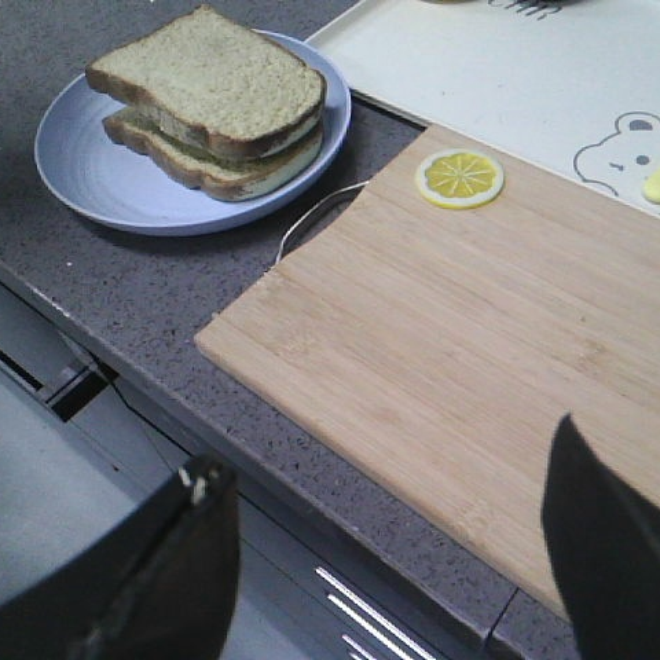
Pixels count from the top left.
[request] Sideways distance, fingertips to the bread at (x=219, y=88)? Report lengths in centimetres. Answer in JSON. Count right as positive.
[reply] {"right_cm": -10.8}
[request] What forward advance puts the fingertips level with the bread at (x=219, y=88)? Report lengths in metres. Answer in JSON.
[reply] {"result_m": 0.381}
